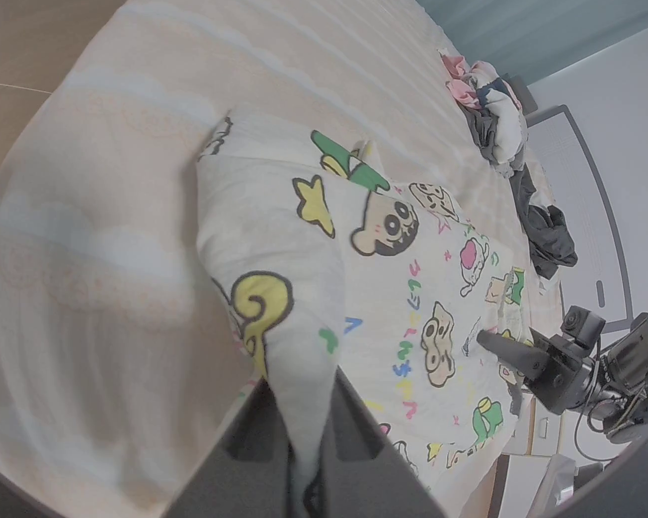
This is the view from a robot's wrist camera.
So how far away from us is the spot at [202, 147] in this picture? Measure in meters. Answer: roughly 0.11 meters
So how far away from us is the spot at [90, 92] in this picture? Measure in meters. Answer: roughly 0.08 meters
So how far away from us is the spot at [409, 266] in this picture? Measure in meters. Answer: roughly 0.13 meters
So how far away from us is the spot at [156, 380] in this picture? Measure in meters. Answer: roughly 0.08 meters
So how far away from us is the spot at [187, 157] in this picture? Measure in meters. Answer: roughly 0.10 meters
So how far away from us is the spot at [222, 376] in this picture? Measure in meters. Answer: roughly 0.10 meters
